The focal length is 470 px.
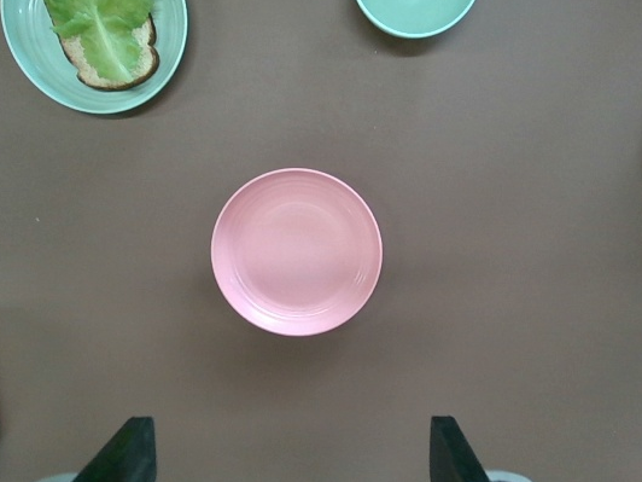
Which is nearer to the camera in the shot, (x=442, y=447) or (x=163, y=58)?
(x=442, y=447)

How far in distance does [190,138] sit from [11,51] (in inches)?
8.18

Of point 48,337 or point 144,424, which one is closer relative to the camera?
point 144,424

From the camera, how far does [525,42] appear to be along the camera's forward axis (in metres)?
0.523

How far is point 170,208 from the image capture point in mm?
559

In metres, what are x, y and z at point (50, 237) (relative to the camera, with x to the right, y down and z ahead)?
(-0.329, -0.004, 0.565)

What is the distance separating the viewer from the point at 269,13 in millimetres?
522

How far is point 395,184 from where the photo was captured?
551 mm

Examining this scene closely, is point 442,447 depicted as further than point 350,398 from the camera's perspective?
No

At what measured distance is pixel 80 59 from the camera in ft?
1.690

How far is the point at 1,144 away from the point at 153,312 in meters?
0.264

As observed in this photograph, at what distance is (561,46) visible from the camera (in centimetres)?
52.2

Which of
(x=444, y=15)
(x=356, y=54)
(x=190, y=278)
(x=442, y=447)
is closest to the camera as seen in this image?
(x=442, y=447)

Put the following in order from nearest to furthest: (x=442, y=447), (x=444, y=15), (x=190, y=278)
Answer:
(x=442, y=447), (x=444, y=15), (x=190, y=278)

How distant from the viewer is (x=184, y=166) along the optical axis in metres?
0.551

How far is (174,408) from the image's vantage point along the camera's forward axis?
59.9 cm

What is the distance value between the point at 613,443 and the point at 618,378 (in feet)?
0.300

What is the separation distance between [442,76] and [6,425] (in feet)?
2.301

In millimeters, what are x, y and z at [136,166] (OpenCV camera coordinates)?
(-216, -88, 551)

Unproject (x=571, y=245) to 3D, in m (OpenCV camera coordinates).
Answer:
(0.301, 0.006, 0.558)

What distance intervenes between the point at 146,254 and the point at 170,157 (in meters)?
0.121

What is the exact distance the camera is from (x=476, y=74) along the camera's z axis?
52.9 cm

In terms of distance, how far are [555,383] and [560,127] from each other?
1.039ft
